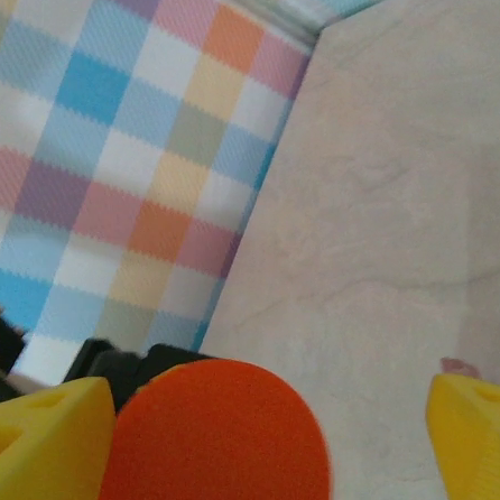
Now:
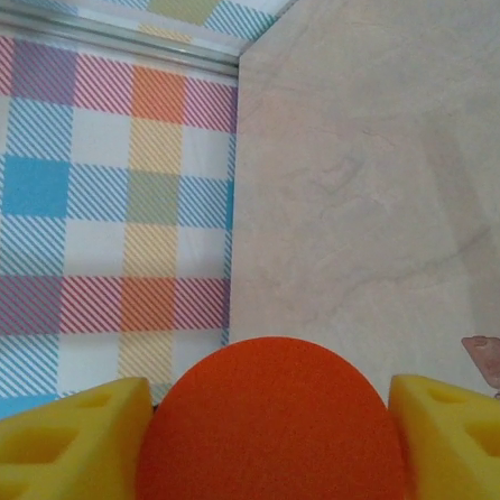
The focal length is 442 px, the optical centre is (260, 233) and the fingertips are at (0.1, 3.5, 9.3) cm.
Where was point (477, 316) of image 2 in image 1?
[461, 344]
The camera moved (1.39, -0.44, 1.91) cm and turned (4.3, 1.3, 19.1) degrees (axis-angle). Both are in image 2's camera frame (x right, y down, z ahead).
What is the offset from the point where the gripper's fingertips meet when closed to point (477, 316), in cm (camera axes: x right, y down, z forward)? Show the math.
Same point in image 1: (461, 344)
Lens distortion: small
With the camera's turn undone = (461, 344) rotated by (-4.3, -1.3, -19.1) degrees = (483, 307)
Parallax in y = 307 - 316 = -9 px, too small to triangulate
Estimated depth: about 30.9 cm
Right of the camera: about 15.3 cm
Down from the camera: about 5.9 cm
Offset = (right, down, depth) - fingertips = (15.3, 5.9, 30.9) - (0.1, 3.5, 9.3) = (15.2, 2.4, 21.6) cm
If I closed now, would that point be between the fingertips? no
